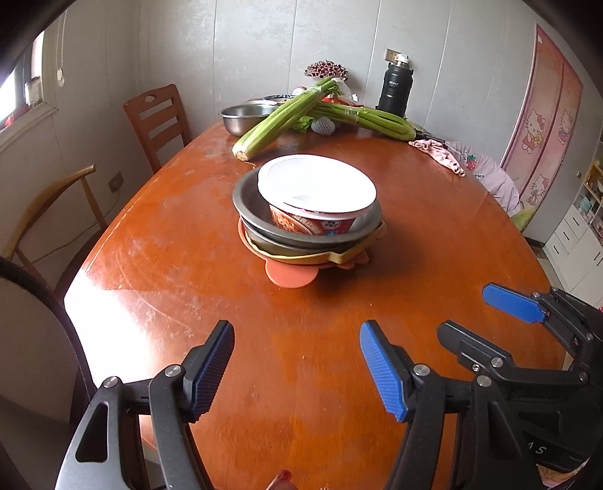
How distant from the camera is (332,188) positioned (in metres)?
0.20

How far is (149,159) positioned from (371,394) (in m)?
1.15

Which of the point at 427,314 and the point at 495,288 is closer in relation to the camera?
the point at 495,288

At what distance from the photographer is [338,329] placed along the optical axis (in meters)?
0.20

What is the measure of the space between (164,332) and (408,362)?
0.654 feet

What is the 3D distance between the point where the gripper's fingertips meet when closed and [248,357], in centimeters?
7.7

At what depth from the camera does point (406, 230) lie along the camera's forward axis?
307 millimetres

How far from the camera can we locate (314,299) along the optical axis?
0.22 metres

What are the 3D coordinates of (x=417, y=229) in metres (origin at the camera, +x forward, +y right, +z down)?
(0.312, 0.178, -0.051)

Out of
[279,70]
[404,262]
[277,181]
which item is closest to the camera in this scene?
[277,181]

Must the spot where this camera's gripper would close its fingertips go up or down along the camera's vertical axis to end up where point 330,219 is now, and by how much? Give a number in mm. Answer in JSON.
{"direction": "up", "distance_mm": 68}

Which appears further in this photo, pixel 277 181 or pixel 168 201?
pixel 168 201

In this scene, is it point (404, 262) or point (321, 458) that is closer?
point (321, 458)

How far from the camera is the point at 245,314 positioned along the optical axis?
8.04 inches

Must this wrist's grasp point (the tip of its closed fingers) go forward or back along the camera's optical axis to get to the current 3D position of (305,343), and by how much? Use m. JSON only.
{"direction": "forward", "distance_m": 0.060}

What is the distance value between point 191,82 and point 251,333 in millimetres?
1325

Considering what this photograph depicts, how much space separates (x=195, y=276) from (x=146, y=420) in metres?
0.15

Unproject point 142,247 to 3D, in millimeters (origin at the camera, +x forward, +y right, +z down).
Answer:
(247, -201, -21)

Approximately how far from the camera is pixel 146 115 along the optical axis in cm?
76.9

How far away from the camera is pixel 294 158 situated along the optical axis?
0.23m

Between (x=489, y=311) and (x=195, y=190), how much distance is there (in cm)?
46.9

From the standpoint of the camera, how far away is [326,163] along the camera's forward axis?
0.23 metres

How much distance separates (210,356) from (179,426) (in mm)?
37

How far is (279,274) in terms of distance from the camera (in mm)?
202

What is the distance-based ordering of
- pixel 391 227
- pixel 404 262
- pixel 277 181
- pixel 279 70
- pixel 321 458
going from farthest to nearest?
1. pixel 279 70
2. pixel 391 227
3. pixel 404 262
4. pixel 277 181
5. pixel 321 458

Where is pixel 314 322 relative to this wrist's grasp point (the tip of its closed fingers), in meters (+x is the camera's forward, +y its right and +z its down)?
(0.075, 0.014, 0.019)

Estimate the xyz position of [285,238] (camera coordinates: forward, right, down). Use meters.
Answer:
(0.181, -0.011, -0.020)
